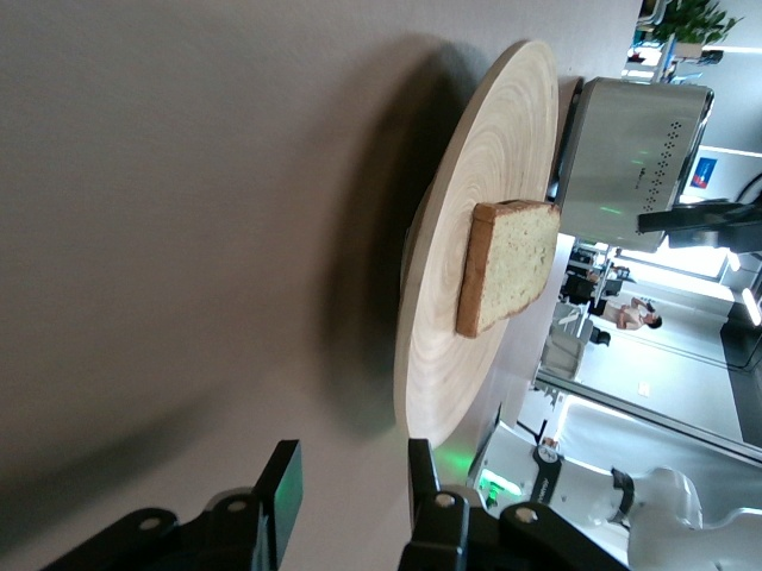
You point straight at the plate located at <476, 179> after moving seven centimetres right and twelve centimetres up.
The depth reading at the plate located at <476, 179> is twenty-nine centimetres.
